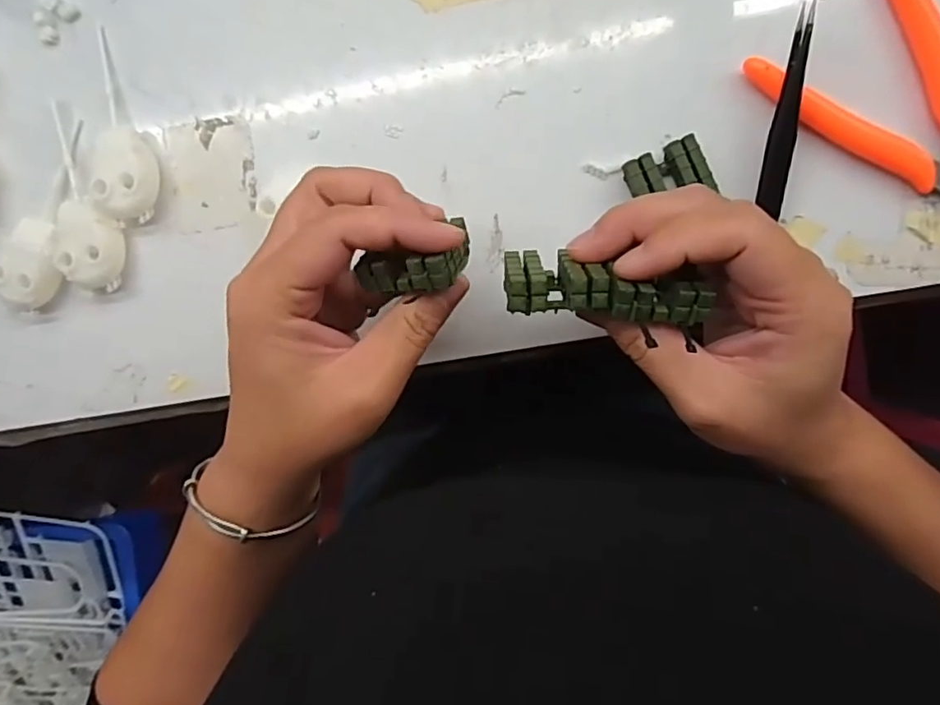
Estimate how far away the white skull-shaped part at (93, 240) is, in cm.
28.6
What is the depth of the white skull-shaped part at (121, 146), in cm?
28.4
